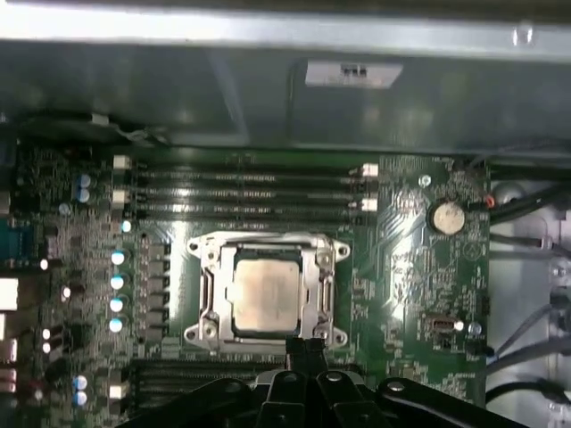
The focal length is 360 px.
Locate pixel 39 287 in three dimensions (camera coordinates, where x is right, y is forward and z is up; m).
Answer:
(-0.147, 0.212, -0.042)

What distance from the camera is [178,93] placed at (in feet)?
0.461

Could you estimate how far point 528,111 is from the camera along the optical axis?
0.460 ft

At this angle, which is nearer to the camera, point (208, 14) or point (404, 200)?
point (208, 14)

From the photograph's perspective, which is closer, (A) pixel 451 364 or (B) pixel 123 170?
(B) pixel 123 170

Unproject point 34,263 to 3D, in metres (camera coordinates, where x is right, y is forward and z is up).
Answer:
(-0.156, 0.220, -0.029)

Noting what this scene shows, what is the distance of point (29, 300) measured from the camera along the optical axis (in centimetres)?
20.3

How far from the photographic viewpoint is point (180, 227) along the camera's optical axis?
0.223 metres

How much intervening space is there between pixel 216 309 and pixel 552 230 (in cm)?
23.6

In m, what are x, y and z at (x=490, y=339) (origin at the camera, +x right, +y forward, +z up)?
(0.142, 0.241, -0.083)

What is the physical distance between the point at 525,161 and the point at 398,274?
11.7cm

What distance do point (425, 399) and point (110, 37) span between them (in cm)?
12.4

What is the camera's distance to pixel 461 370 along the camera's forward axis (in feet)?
0.743

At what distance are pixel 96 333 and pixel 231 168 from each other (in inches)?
5.27

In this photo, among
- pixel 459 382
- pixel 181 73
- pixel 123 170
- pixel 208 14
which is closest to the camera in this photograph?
pixel 208 14

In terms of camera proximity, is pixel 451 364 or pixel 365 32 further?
pixel 451 364

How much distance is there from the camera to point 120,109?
0.166 metres

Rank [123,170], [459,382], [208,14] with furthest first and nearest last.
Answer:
[459,382]
[123,170]
[208,14]

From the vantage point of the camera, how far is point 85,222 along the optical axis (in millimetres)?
222

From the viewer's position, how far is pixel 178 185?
8.74 inches

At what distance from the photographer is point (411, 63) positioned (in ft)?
0.342

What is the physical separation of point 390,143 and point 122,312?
19.4 centimetres

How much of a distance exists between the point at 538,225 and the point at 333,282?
0.154m
